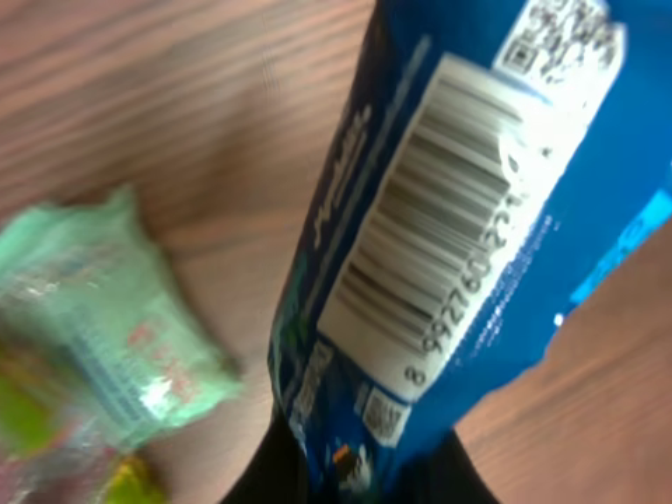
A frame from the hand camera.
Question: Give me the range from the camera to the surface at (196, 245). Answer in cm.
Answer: 22.3

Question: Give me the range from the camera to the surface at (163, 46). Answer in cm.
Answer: 20.0

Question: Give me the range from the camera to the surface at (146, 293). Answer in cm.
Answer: 19.5

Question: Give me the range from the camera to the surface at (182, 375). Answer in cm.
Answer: 20.5

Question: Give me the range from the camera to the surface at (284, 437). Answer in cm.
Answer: 6.7

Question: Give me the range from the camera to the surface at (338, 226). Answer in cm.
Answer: 6.0

